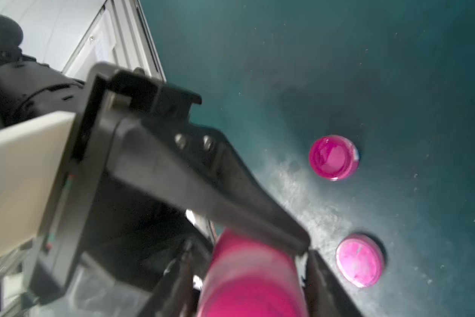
Side to side, the width of the pink lid at (x=334, y=153) is about 4 centimetres.
The depth of the pink lid at (x=334, y=153) is 21 centimetres.
